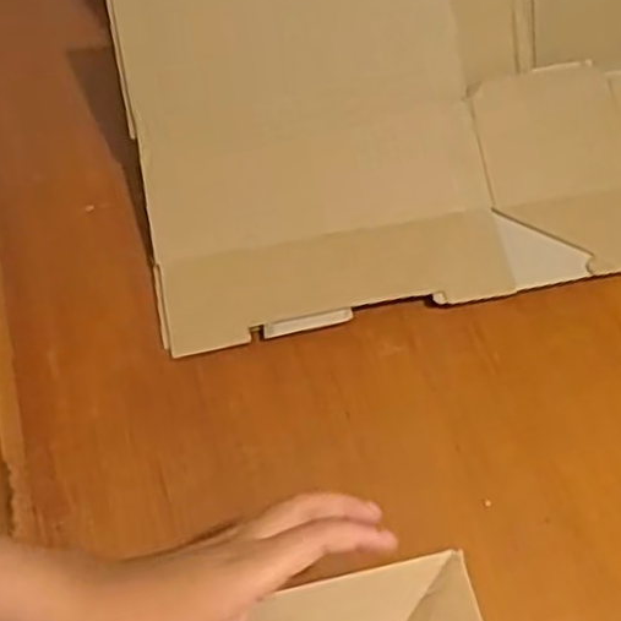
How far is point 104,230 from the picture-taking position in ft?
2.366

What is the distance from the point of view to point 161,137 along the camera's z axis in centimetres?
70.2

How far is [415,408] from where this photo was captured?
629 mm

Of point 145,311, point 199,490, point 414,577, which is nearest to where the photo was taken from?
point 414,577

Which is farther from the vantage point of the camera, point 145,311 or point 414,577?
point 145,311

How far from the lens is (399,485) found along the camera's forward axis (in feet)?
1.963

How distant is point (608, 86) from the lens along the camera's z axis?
738 millimetres

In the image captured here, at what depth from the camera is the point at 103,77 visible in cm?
82.5

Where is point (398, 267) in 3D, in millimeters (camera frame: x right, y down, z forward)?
(68, -33, 673)

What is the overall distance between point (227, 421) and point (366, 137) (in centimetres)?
25.6

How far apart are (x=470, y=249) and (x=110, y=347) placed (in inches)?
11.03

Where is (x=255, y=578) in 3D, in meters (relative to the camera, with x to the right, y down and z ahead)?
(-0.025, 0.123, 0.423)

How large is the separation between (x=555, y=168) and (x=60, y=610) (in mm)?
498

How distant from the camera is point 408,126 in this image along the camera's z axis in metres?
0.709

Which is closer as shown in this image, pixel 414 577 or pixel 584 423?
pixel 414 577

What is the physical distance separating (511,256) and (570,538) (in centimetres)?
21.8

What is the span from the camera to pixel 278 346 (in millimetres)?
650

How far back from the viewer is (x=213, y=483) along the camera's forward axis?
0.601 metres

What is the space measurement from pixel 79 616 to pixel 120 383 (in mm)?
248

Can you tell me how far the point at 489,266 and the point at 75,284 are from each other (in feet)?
1.046

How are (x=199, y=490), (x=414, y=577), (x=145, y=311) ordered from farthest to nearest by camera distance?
(x=145, y=311) > (x=199, y=490) > (x=414, y=577)

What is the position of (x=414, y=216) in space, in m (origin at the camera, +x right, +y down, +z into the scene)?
(0.083, -0.075, 0.689)

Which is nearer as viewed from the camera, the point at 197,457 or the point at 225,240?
the point at 197,457
